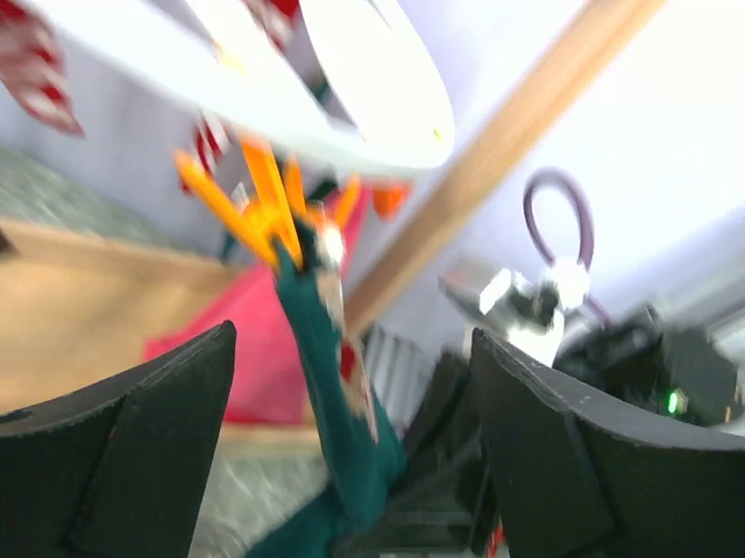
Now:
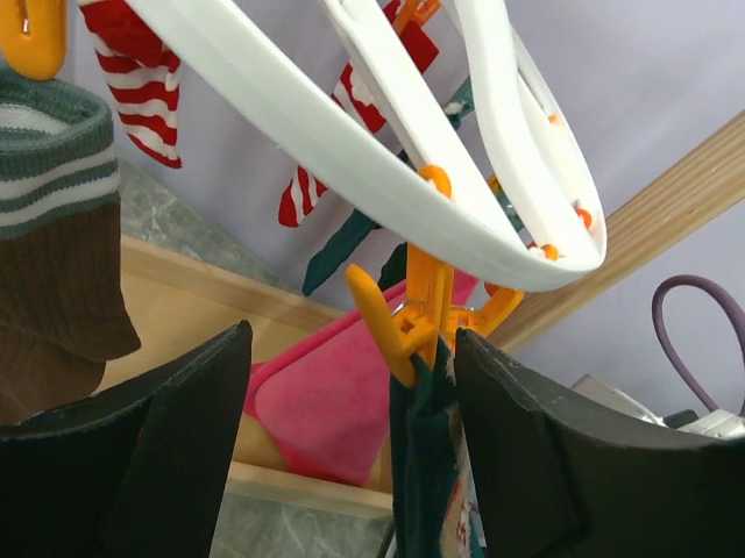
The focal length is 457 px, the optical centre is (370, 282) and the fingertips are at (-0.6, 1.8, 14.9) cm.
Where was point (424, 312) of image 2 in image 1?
[267, 197]
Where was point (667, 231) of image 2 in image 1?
[527, 138]
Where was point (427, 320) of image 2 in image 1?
[273, 204]
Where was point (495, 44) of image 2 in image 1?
out of view
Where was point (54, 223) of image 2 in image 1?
out of view
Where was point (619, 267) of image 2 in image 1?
[495, 179]
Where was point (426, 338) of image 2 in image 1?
[280, 223]
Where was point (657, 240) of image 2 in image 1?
[522, 146]
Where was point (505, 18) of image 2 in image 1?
out of view
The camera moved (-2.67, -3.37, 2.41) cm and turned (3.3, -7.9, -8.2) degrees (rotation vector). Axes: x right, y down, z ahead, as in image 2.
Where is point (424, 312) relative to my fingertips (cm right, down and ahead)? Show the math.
In image 1: (267, 197)
Lens distortion: small
Without the rotation = (267, 197) rotated by (-3.3, 7.9, 8.2) degrees = (343, 216)
Shift in y = 216 - 312 = -96 px
Pixels from centre = 216 - 282 = -66 px
Depth = (focal length × move down - pixels from centre × move ahead) / shift = (457 × (-3.37) - (-66) × 2.41) / (-96) = (-1540.09 - (-159.06)) / (-96) = -1381.03 / (-96) = 14.4 cm
Right of the camera = (x - centre x) × depth / focal length = (424 - 370) × 14.4 / 457 = 1.7 cm
Down from the camera = (y - centre y) × depth / focal length = (312 - 282) × 14.4 / 457 = 0.9 cm
Offset = (right, down, depth) - fingertips = (1.7, 0.9, 14.4) - (-0.6, 1.8, 14.9) = (2.3, -0.9, -0.5) cm
Between the fingers? maybe
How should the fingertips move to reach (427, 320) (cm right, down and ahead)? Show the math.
In image 1: (273, 204)
Lens distortion: small
Without the rotation = (273, 204) rotated by (-3.3, 7.9, 8.2) degrees = (348, 224)
Shift in y = 224 - 320 = -96 px
Pixels from centre = 224 - 282 = -58 px
Depth = (focal length × move down - pixels from centre × move ahead) / shift = (457 × (-3.37) - (-58) × 2.41) / (-96) = (-1540.09 - (-139.78)) / (-96) = -1400.31 / (-96) = 14.6 cm
Right of the camera = (x - centre x) × depth / focal length = (427 - 370) × 14.6 / 457 = 1.8 cm
Down from the camera = (y - centre y) × depth / focal length = (320 - 282) × 14.6 / 457 = 1.2 cm
Offset = (right, down, depth) - fingertips = (1.8, 1.2, 14.6) - (-0.6, 1.8, 14.9) = (2.4, -0.6, -0.3) cm
Between the fingers? maybe
